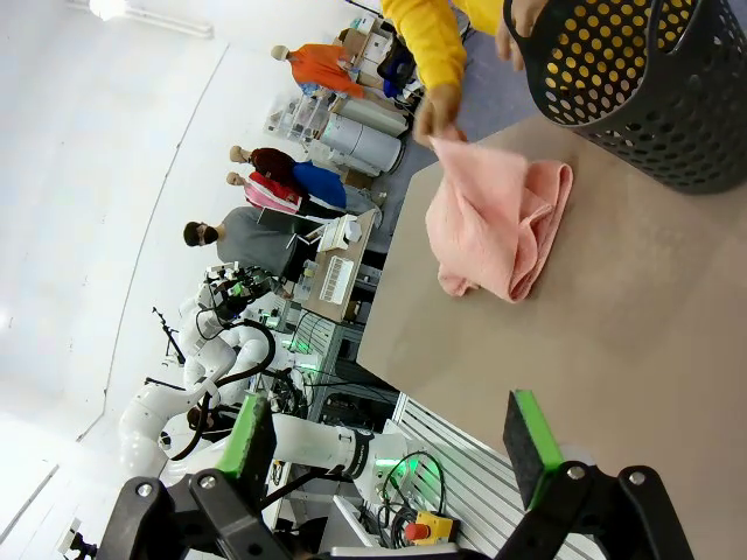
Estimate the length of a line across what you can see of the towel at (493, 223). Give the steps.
Real span ≈ 21.8 cm
Edges: (485, 288), (504, 150)
Span in the image = √((504 − 485)² + (288 − 150)²) = 139 px
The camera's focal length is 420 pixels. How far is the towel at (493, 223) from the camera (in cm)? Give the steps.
Depth = focal length × real span / span in the image = 420 × 21.8 / 139 = 65.9 cm
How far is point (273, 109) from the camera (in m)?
3.916
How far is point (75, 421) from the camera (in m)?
3.376
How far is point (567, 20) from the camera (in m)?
0.386
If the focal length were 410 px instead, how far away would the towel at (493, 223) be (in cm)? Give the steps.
Depth = focal length × real span / span in the image = 410 × 21.8 / 139 = 64.3 cm
